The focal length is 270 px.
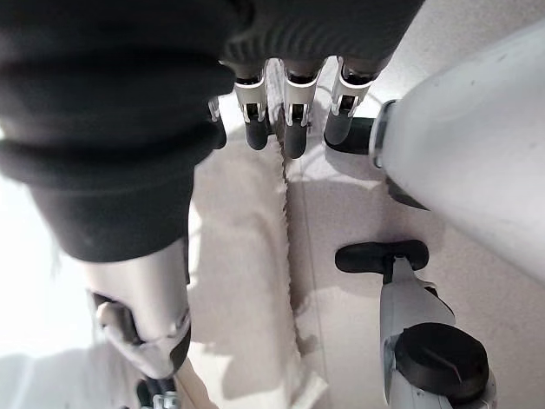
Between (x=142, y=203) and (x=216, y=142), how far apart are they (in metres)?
0.034

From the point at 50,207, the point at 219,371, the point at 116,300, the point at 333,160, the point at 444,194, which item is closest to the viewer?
the point at 50,207

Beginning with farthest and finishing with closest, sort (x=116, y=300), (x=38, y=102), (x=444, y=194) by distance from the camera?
(x=444, y=194) → (x=116, y=300) → (x=38, y=102)

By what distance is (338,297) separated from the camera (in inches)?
25.11

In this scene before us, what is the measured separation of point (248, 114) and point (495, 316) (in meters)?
0.767

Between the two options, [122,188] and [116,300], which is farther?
[116,300]

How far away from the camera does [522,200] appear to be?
129 mm

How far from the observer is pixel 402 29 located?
8.3 centimetres

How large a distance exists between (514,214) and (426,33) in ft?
1.870

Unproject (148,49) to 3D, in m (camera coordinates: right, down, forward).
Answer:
(-0.025, -0.031, 0.056)

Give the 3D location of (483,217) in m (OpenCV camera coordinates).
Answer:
(0.113, 0.007, 0.153)

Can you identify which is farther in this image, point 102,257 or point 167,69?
point 102,257

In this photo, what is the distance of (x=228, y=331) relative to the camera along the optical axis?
40.5 cm

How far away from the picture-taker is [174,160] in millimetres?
71

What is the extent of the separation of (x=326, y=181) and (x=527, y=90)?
1.531 feet

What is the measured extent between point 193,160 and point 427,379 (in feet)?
0.960

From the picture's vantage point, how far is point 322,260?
24.52 inches

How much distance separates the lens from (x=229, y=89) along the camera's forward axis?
78 millimetres

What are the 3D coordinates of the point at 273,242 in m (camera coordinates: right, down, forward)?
(0.002, 0.067, 0.475)

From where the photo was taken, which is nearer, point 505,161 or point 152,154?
point 152,154

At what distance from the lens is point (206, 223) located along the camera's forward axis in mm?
390

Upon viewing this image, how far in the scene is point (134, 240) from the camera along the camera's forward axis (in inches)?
4.07

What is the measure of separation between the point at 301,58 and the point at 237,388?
0.471 meters
